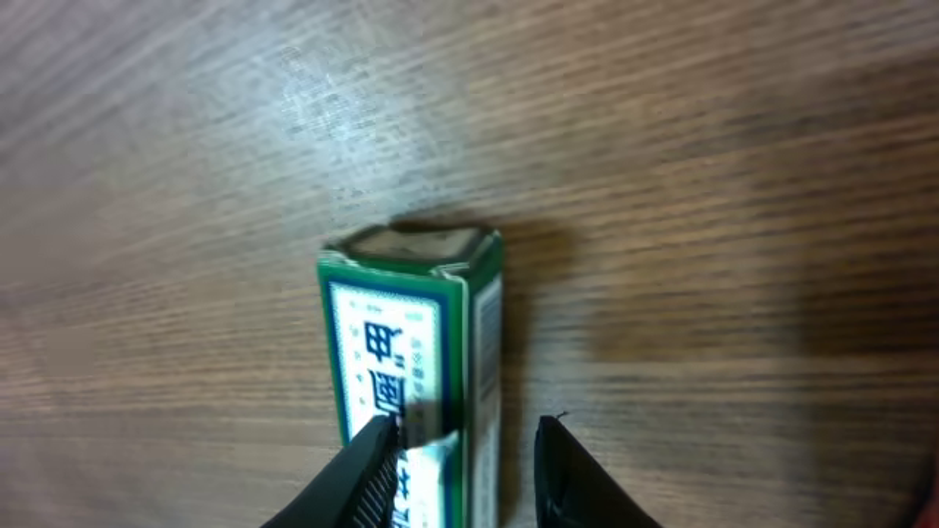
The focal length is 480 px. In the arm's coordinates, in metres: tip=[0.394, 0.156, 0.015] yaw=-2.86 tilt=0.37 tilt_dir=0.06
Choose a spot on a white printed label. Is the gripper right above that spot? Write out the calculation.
White printed label: at (386, 321)
Going straight down, the gripper lands at: (463, 437)
Gap right in the image ~ -0.015 m
Gap up in the image ~ 0.024 m
Image right, in the arm's axes = (cos(yaw), sin(yaw)) = (cos(-2.86), sin(-2.86)) = (-0.961, -0.278)
Image up, in the arm's axes = (-sin(yaw), cos(yaw)) = (0.278, -0.961)
Move = gap right * image right + gap up * image up = -0.015 * (-0.961, -0.278) + 0.024 * (0.278, -0.961) = (0.021, -0.019) m
Target = tip + move = (0.394, 0.156) + (0.021, -0.019) = (0.415, 0.137) m
Distance to move = sqrt(0.021**2 + (-0.019)**2) = 0.028 m
Lined up (within 0.02 m)? 0.028 >= 0.02, so no
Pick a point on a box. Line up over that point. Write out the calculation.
Box: at (408, 279)
Going straight down, the gripper lands at: (463, 437)
Gap right in the image ~ -0.010 m
Gap up in the image ~ 0.033 m
Image right, in the arm's axes = (cos(yaw), sin(yaw)) = (cos(-2.86), sin(-2.86)) = (-0.961, -0.278)
Image up, in the arm's axes = (-sin(yaw), cos(yaw)) = (0.278, -0.961)
Move = gap right * image right + gap up * image up = -0.010 * (-0.961, -0.278) + 0.033 * (0.278, -0.961) = (0.019, -0.029) m
Target = tip + move = (0.394, 0.156) + (0.019, -0.029) = (0.413, 0.127) m
Distance to move = sqrt(0.019**2 + (-0.029)**2) = 0.035 m
Lined up to begin with (within 0.02 m)? 0.035 >= 0.02, so no
